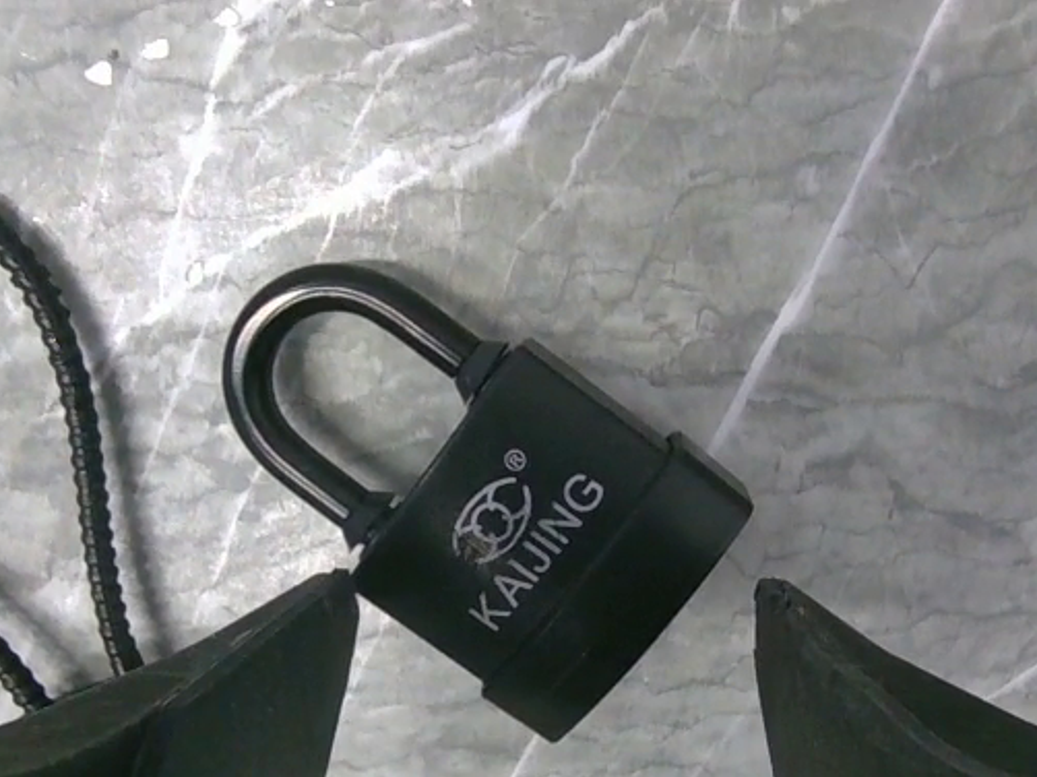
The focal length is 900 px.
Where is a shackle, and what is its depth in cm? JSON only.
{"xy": [350, 290], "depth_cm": 15.4}
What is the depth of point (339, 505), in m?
0.163
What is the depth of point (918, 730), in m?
0.083
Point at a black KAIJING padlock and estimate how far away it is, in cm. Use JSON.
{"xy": [562, 527], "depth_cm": 14.8}
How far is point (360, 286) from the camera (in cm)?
15.4
